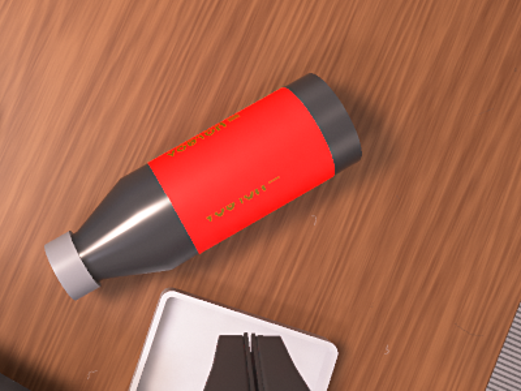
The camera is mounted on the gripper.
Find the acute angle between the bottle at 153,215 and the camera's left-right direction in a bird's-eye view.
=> 30 deg
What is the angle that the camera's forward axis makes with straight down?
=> 10 deg
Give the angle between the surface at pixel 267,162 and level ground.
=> 4 deg
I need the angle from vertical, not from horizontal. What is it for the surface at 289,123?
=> 70 deg
